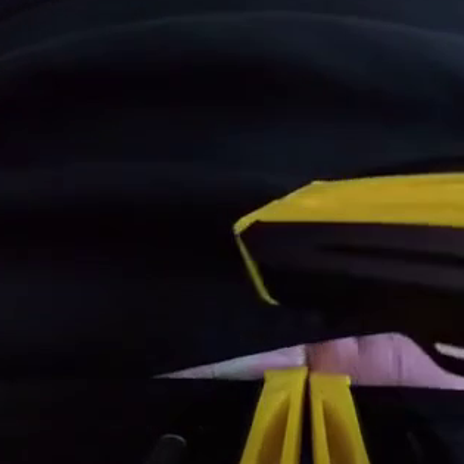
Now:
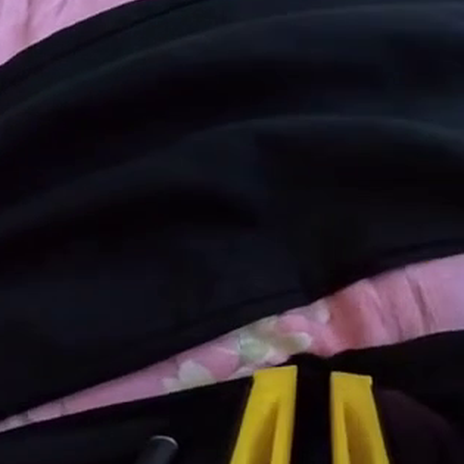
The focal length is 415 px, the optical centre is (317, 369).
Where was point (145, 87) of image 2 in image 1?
[157, 64]
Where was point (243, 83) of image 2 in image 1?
[270, 86]
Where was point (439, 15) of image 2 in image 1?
out of view
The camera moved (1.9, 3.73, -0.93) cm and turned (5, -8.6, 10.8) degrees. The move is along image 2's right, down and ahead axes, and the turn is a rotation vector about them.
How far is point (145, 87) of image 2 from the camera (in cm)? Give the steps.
Match in image 1: (157, 64)
Lens distortion: too large to triangulate
Depth by eye ~ 16.5 cm
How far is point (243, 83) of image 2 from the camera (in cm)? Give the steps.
Match in image 1: (270, 86)
Lens distortion: too large to triangulate
Depth by eye ~ 17.3 cm
